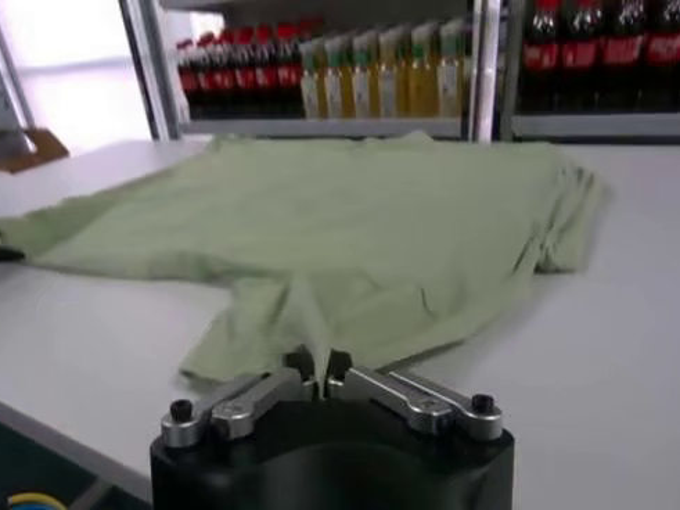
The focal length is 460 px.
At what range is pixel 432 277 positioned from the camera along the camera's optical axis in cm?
34.0

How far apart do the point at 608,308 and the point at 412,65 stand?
36.21 inches

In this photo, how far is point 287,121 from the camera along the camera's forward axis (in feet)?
4.128

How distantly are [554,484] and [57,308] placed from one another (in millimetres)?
370

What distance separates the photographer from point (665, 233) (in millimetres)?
392

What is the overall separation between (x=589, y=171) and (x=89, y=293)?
0.514 m

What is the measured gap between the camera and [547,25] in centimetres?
95.5

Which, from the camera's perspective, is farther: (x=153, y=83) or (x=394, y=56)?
(x=153, y=83)

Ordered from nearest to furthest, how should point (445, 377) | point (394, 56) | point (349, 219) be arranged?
point (445, 377), point (349, 219), point (394, 56)

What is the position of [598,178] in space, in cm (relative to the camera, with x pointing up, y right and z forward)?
(8.0, 26.8, 49.7)

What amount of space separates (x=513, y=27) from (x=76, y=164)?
0.909 metres

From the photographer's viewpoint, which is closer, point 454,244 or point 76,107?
point 454,244

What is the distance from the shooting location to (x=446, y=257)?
0.369 m

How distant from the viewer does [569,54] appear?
96.4 centimetres

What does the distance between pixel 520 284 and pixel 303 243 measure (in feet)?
0.583

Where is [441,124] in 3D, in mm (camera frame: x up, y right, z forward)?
(305, 233, 1095)

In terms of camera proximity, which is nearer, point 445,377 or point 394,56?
point 445,377

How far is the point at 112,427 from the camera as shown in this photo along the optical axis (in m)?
0.246

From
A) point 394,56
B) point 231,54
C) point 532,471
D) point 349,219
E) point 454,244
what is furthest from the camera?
point 231,54

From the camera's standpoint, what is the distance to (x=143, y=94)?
1.332 metres

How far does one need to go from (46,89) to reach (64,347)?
2914mm

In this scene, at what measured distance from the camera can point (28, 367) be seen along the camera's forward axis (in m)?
0.297

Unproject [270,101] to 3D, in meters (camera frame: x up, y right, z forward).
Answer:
(0.434, -0.199, 1.296)
